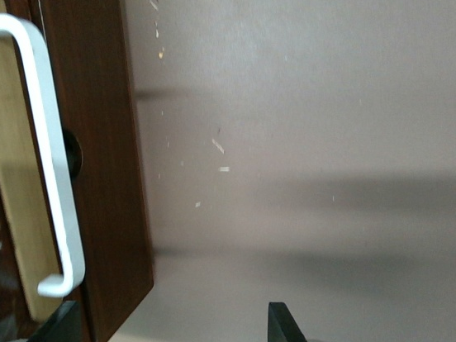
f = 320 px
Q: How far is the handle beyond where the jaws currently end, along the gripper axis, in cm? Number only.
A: 1.5
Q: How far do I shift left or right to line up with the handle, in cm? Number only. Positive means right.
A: -9.0
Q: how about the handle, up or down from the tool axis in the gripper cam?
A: up
